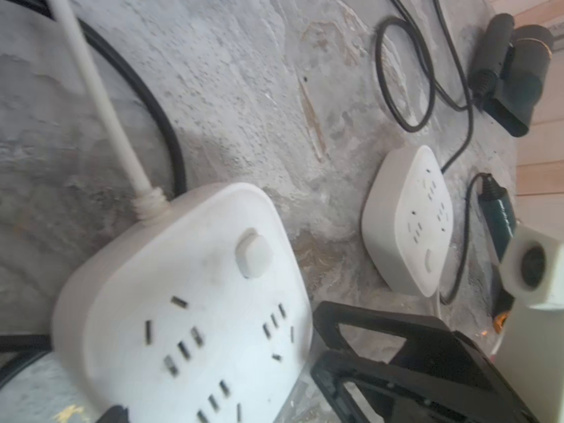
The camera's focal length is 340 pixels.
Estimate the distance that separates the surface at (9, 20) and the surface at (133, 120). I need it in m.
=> Looks like 0.047 metres.
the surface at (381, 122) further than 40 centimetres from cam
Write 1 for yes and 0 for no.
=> 0
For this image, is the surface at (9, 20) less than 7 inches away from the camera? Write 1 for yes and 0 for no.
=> 1
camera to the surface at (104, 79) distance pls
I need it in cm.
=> I'd estimate 13.0 centimetres.
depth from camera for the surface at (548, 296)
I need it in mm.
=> Close to 141 millimetres.
